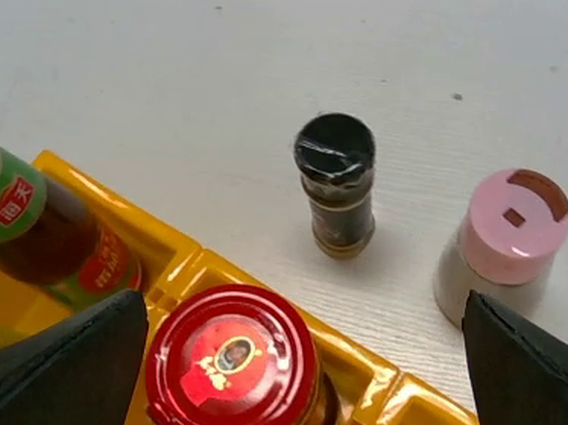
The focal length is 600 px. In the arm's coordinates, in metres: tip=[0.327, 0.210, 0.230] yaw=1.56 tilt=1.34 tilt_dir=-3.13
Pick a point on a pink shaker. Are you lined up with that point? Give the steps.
Pink shaker: at (501, 251)
Where the gripper would land if lowered vertically: (347, 414)
Offset right in the picture ≈ 0.073 m
Offset up in the picture ≈ 0.063 m
Picture right, in the arm's axes = (cos(yaw), sin(yaw)) = (cos(1.56), sin(1.56)) = (0.011, 1.000)
Picture up, in the arm's axes = (-sin(yaw), cos(yaw)) = (-1.000, 0.011)
Move = offset right × picture right + offset up × picture up = 0.073 × (0.011, 1.000) + 0.063 × (-1.000, 0.011) = (-0.062, 0.074) m
Target = tip + move = (0.327, 0.210) + (-0.062, 0.074) = (0.265, 0.284) m
Distance to move = √((-0.062)² + 0.074²) = 0.097 m
Lined up (within 0.02 m)? 0.097 ≥ 0.02, so no
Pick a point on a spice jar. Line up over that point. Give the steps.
Spice jar: at (239, 387)
Where the gripper would land if lowered vertically: (347, 414)
Offset right in the picture ≈ -0.035 m
Offset up in the picture ≈ -0.003 m
Picture right, in the arm's axes = (cos(yaw), sin(yaw)) = (cos(1.56), sin(1.56)) = (0.011, 1.000)
Picture up, in the arm's axes = (-sin(yaw), cos(yaw)) = (-1.000, 0.011)
Move = offset right × picture right + offset up × picture up = -0.035 × (0.011, 1.000) + (-0.003) × (-1.000, 0.011) = (0.003, -0.035) m
Target = tip + move = (0.327, 0.210) + (0.003, -0.035) = (0.330, 0.175) m
Distance to move = √(0.003² + (-0.035)²) = 0.035 m
Lined up before the move (within 0.02 m)? 0.035 ≥ 0.02, so no
